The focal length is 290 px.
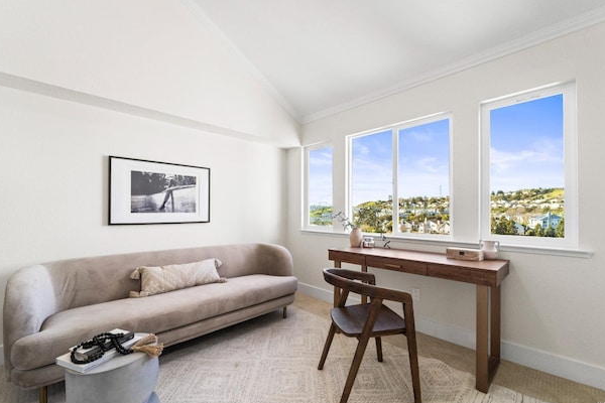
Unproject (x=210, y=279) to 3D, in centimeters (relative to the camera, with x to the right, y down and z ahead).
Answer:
(-96, 82, 299)

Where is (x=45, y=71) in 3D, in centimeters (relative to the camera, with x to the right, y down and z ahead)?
(-195, -99, 225)

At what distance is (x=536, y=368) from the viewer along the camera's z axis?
213cm

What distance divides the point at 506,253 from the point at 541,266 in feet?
0.78

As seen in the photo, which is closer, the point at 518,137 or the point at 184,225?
the point at 518,137

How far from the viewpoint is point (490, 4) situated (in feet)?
6.90

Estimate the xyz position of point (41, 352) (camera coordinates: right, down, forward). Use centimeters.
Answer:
(-154, 90, 173)

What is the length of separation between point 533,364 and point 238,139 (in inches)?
149

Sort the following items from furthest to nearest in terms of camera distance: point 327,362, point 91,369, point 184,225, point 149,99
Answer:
point 184,225
point 149,99
point 327,362
point 91,369

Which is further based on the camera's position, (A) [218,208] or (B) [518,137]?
(A) [218,208]

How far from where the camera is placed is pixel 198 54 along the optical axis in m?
3.15

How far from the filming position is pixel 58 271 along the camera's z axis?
2384mm

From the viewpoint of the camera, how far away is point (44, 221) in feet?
8.15

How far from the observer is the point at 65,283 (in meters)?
2.38

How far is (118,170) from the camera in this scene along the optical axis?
2.85m

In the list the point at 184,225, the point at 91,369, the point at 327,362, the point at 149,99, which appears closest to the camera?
the point at 91,369

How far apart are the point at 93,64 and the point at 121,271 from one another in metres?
1.80

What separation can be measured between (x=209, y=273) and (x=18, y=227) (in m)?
1.56

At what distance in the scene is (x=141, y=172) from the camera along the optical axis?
3.00 m

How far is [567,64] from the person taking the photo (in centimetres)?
207

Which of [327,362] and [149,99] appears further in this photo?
[149,99]

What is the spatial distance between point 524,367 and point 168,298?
9.64ft

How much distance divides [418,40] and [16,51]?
3.14 meters
